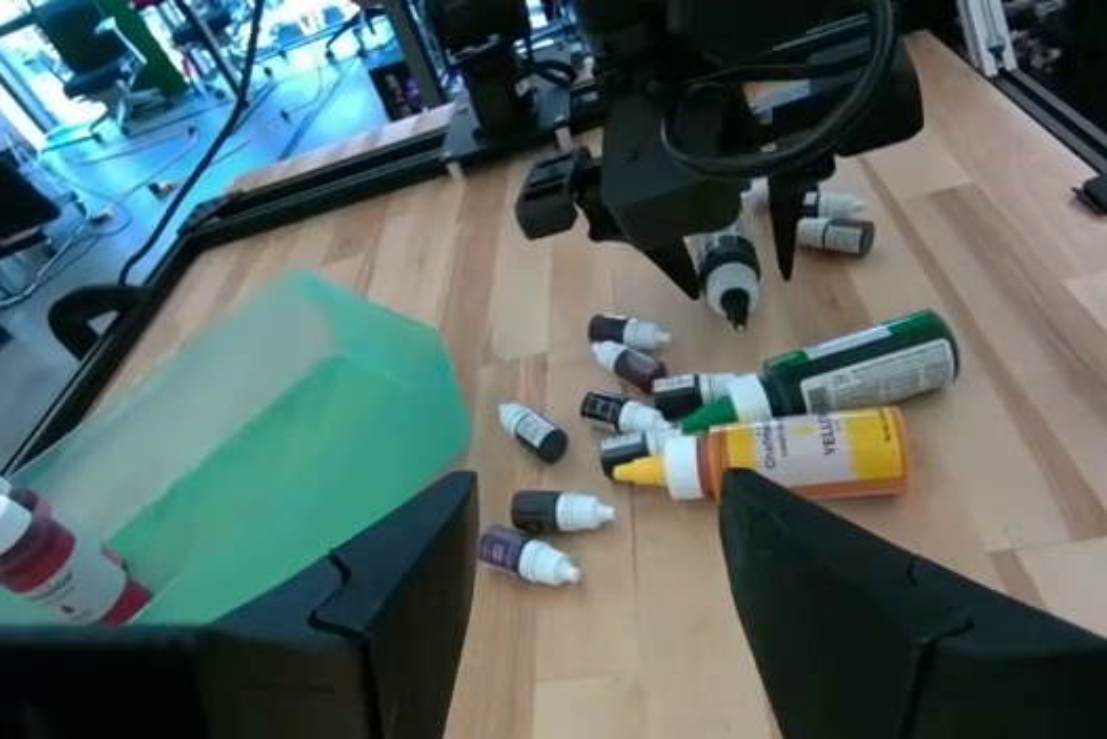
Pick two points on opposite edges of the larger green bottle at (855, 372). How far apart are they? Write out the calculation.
Real span ≈ 12.1 cm
Edges: (682, 427), (955, 341)
Span in the image = √((955 - 682)² + (427 - 341)²) = 286 px
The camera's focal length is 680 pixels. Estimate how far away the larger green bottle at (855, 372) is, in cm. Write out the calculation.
Depth = focal length · real span / span in the image = 680 · 12.1 / 286 = 28.8 cm
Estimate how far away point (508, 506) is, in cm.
34.3
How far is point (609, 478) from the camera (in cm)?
33.4
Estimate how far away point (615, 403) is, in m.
0.343
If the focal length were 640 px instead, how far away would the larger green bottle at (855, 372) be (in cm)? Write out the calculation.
Depth = focal length · real span / span in the image = 640 · 12.1 / 286 = 27.1 cm
